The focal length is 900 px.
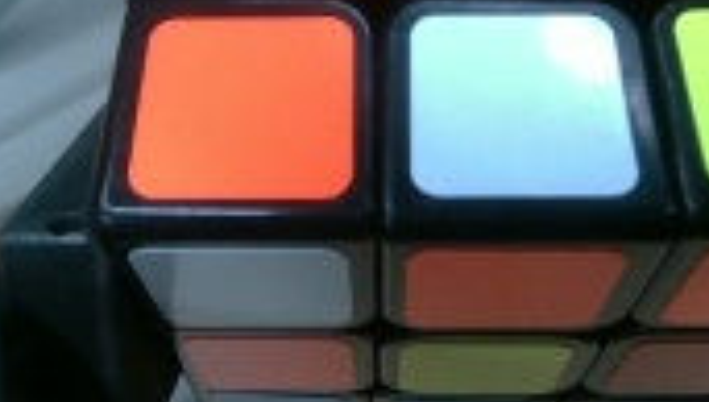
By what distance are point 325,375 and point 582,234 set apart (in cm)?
3.5

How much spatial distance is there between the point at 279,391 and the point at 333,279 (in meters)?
0.03

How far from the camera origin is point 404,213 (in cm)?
6.5

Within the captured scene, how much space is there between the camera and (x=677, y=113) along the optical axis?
67 millimetres

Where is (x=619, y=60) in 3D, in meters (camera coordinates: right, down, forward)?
(0.021, -0.011, 0.069)

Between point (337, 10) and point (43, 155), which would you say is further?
point (43, 155)

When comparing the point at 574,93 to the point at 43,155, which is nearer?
the point at 574,93

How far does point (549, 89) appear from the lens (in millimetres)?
69

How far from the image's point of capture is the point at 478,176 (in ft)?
0.22

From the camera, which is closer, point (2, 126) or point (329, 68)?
point (329, 68)

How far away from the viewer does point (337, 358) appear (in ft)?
0.29

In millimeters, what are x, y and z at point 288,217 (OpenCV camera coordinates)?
(-5, 1, 65)

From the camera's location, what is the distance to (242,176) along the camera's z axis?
6.6 cm

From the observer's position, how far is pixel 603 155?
2.61 inches

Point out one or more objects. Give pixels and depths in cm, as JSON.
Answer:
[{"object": "puzzle cube", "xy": [524, 2], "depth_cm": 7.2}]

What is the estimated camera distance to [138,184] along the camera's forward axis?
6.6cm

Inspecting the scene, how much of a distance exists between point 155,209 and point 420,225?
0.02 metres

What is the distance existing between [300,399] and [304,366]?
0.01m
